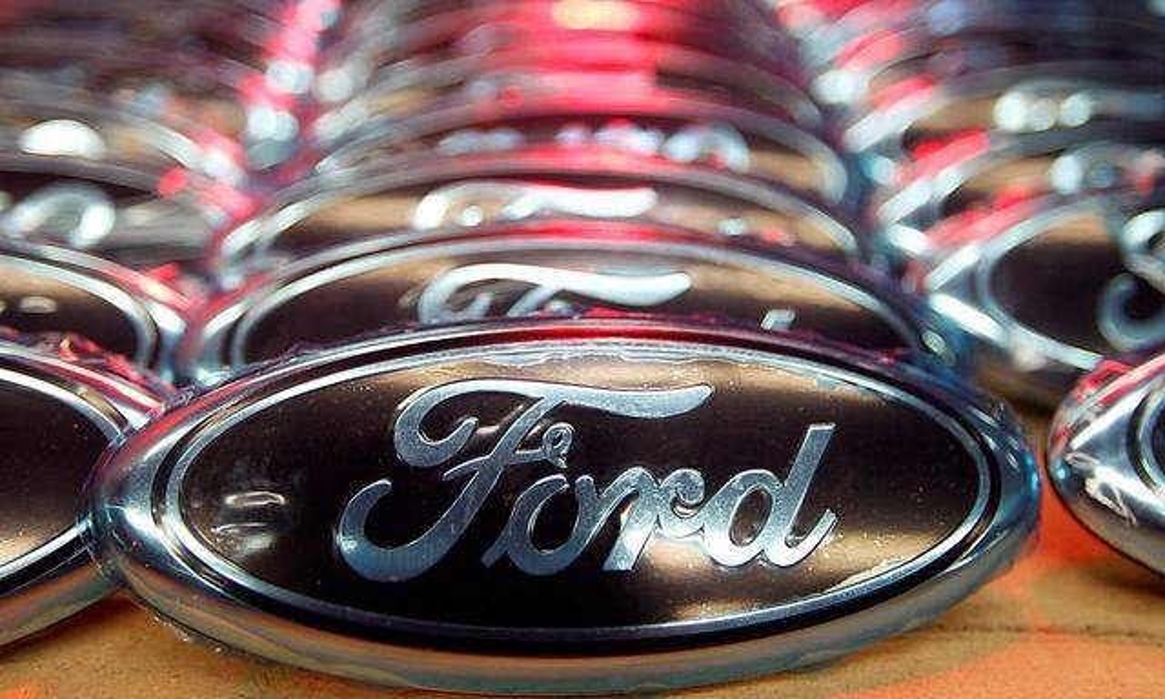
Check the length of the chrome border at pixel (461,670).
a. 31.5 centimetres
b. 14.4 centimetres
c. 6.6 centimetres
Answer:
b
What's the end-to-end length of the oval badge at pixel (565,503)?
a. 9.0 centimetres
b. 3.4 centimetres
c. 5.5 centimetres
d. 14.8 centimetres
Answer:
d
